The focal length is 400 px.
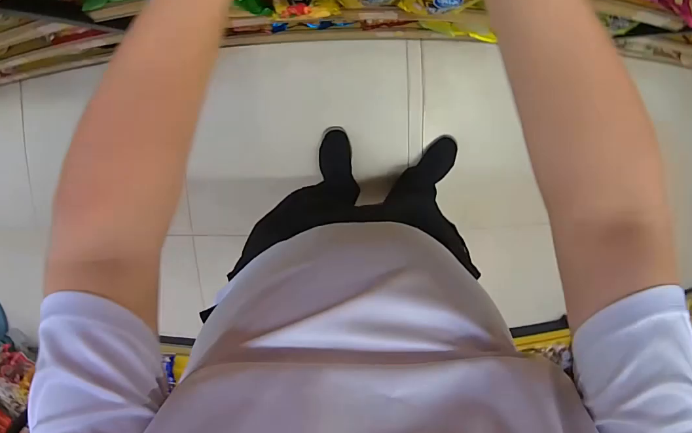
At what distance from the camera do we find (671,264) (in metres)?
0.215

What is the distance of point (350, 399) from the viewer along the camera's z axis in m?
0.229

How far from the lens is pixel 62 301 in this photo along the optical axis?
20.6 cm

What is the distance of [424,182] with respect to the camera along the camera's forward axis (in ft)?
4.215

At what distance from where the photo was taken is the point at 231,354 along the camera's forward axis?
0.930ft

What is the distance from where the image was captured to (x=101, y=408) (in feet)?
0.593

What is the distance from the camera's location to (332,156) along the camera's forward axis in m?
1.335

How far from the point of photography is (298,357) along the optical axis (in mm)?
265

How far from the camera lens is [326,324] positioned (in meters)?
0.291
